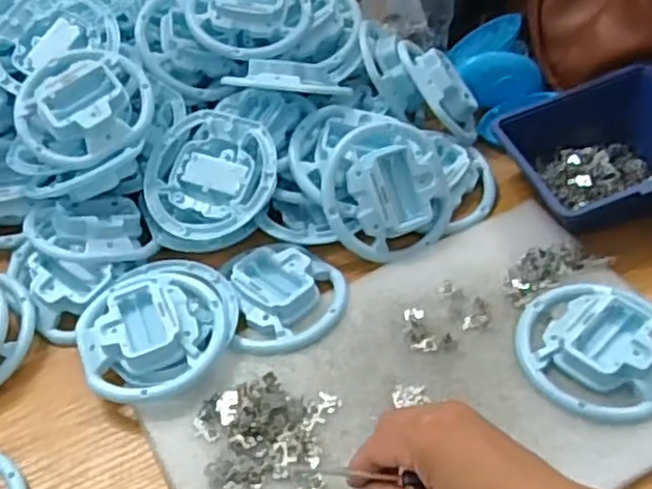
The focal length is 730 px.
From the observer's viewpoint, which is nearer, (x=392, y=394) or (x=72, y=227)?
(x=392, y=394)

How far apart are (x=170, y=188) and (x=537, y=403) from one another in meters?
0.303

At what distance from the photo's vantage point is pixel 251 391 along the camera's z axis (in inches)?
18.31

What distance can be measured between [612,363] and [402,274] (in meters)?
0.153

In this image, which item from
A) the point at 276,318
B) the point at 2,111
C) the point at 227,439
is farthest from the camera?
the point at 2,111

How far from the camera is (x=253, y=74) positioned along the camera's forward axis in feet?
1.834

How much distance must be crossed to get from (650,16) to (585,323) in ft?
0.879

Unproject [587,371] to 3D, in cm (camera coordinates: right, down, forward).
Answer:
(16.3, 7.9, 46.2)

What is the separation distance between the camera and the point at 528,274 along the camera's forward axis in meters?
0.523

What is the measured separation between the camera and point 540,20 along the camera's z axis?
2.107ft

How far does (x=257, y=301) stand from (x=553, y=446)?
0.689 feet

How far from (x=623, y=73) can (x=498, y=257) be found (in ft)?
0.642

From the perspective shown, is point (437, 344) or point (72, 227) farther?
point (72, 227)

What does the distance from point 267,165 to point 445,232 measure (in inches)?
5.75

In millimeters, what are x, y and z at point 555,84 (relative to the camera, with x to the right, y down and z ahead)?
(200, -140, 646)

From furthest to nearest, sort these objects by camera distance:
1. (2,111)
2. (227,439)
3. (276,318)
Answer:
(2,111) → (276,318) → (227,439)

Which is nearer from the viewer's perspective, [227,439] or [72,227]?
[227,439]

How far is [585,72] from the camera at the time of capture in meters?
0.625

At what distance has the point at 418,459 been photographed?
35.0 cm

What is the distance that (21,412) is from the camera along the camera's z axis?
0.481 metres

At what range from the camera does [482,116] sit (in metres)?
0.647

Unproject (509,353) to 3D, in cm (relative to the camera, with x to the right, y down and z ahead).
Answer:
(12.0, 7.2, 48.4)

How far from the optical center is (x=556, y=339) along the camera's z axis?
474 mm
